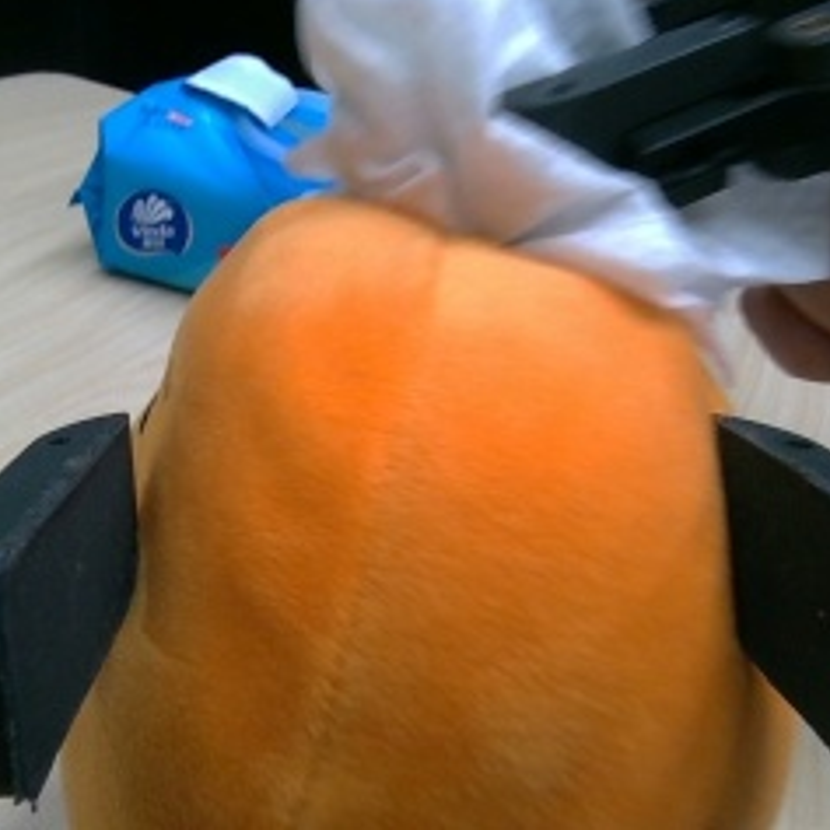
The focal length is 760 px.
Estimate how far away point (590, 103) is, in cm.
9.8
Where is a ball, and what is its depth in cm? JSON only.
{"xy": [429, 516], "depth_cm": 7.4}
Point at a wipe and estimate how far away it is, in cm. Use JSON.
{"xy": [481, 113], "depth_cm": 9.6}
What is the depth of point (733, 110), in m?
0.10
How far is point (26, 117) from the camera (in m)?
0.51
